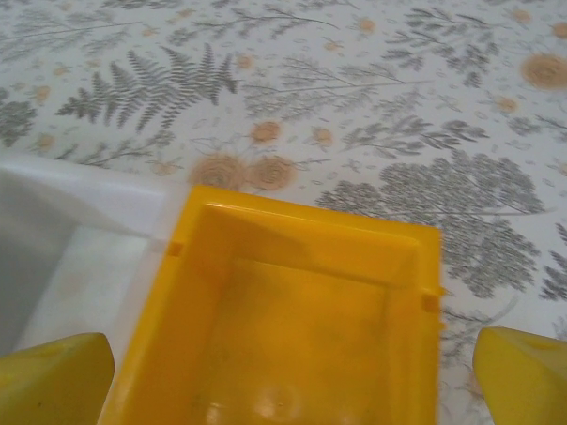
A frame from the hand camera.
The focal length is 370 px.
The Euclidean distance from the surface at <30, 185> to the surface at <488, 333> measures 0.24 metres.
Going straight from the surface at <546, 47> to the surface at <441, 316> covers 0.26 metres.
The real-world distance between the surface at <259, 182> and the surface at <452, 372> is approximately 0.17 metres.
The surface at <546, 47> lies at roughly 0.30 metres from the camera.
